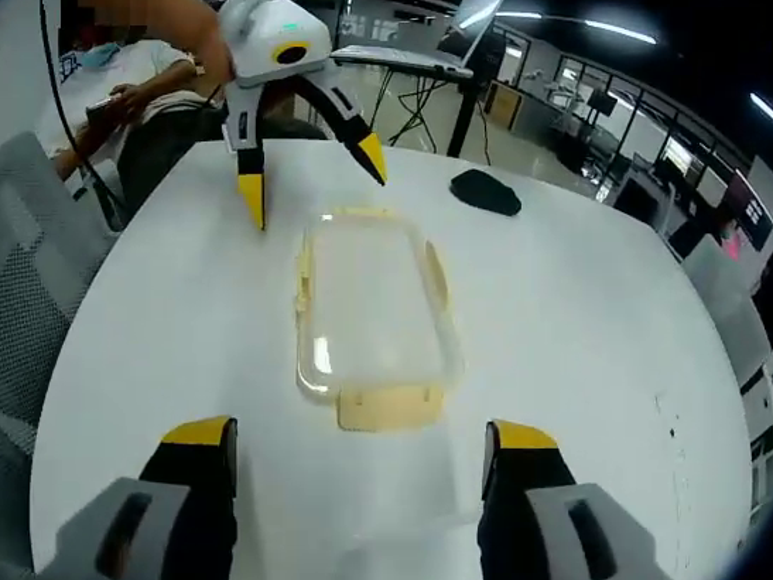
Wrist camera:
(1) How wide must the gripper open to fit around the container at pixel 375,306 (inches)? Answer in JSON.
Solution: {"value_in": 4.6}
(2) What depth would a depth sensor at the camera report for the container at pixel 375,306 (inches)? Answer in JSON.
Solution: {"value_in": 8.8}
